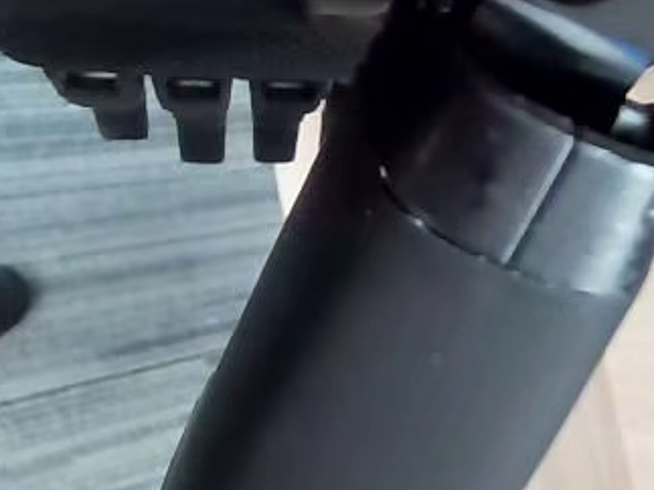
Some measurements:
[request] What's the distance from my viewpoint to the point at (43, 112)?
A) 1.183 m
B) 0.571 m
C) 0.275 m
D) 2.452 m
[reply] B)
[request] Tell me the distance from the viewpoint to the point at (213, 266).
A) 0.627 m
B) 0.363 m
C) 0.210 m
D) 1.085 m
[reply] A)
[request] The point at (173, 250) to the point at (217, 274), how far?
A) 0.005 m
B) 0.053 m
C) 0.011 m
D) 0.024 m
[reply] B)
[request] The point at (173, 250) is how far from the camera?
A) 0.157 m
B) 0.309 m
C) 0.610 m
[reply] C)
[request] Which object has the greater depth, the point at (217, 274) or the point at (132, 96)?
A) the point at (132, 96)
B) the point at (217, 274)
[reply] B)
